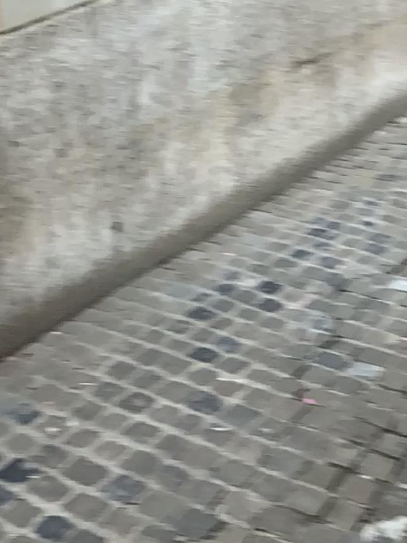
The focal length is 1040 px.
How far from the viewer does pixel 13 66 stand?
2.94m

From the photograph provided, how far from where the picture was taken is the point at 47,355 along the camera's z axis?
3248mm

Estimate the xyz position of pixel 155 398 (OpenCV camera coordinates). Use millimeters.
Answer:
(-138, 363, 3040)

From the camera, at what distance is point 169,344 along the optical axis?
3.33 m

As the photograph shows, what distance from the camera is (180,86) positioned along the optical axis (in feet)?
11.8

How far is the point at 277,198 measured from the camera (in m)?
4.34

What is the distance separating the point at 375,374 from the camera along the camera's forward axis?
125 inches

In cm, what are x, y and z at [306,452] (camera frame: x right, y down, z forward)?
(27, 48, 281)

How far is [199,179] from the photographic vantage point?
3831mm

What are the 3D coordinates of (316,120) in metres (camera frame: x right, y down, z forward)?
(0.49, -0.65, 4.48)

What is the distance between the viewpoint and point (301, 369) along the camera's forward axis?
10.5 feet

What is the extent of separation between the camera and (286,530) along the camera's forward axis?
2.51 metres
